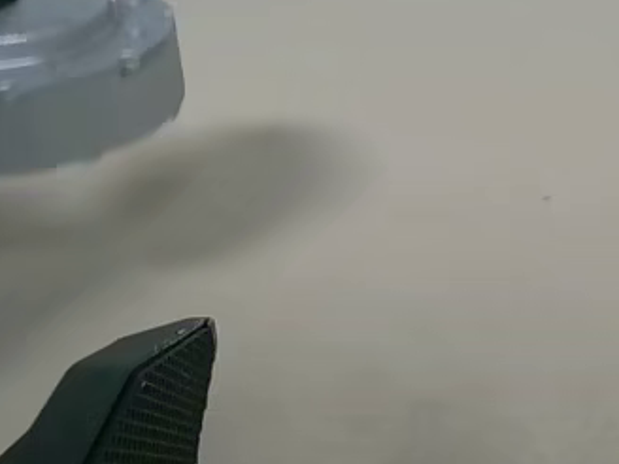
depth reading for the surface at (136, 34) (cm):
22
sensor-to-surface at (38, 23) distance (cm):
21
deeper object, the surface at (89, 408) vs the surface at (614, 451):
surface at (614, 451)
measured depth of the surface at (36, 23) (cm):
21
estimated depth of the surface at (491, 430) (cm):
18
